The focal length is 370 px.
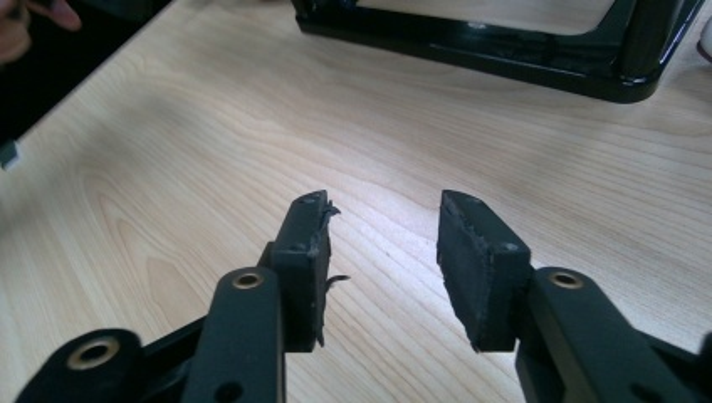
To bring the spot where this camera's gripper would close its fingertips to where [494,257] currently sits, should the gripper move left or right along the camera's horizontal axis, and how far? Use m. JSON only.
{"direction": "right", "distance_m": 0.018}

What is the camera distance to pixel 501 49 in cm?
21.7

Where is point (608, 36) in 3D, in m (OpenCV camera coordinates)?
(0.136, -0.088, 0.194)

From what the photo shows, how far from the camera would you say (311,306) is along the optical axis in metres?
0.077

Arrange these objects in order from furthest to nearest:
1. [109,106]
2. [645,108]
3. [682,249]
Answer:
[109,106] → [645,108] → [682,249]

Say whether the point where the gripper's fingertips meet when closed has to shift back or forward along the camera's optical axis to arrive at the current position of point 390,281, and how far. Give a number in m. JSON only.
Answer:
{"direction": "forward", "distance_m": 0.068}

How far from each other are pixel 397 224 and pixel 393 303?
42 mm

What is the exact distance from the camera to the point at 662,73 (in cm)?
17.4

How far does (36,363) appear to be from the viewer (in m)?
0.237

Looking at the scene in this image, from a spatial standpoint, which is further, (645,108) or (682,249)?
(645,108)

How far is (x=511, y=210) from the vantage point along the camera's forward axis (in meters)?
0.177

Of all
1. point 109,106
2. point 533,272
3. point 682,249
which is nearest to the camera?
point 533,272

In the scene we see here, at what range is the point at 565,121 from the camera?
0.191 meters

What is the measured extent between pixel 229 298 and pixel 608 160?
0.599 ft

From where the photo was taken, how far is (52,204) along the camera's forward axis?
0.328 m

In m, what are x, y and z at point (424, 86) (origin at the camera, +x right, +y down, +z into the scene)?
(0.045, -0.075, 0.239)

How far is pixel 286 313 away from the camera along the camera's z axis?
0.076m

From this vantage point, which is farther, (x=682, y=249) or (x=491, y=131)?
(x=491, y=131)

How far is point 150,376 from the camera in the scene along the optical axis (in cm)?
6.2

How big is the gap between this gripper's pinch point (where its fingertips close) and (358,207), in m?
0.097

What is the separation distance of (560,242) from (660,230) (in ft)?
0.125

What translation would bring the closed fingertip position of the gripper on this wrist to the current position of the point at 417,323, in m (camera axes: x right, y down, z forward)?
(0.019, 0.049, 0.054)

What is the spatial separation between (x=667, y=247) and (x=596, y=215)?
0.089 feet

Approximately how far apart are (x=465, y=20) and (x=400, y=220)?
0.479 ft

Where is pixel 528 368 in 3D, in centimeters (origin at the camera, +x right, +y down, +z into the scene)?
(3.2, 3.1, 6.7)

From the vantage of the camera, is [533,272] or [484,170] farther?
[484,170]

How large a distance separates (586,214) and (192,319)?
214mm
